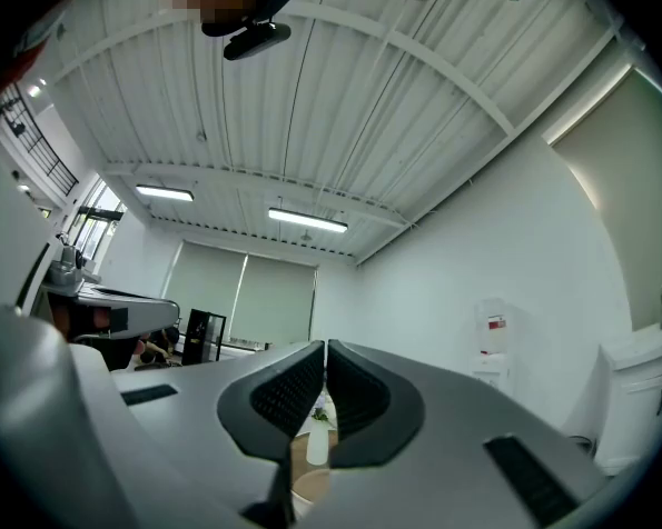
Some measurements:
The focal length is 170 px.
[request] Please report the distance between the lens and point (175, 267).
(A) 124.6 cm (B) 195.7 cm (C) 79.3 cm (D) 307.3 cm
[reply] (D) 307.3 cm
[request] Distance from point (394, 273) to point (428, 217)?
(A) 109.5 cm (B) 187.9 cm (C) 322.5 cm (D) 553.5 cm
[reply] (A) 109.5 cm
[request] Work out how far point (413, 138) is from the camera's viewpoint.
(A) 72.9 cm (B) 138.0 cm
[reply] (B) 138.0 cm
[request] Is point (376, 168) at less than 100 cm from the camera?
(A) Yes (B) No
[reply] (B) No
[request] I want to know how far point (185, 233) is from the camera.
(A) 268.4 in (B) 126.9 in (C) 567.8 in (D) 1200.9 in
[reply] (B) 126.9 in
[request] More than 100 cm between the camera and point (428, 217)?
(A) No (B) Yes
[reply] (B) Yes
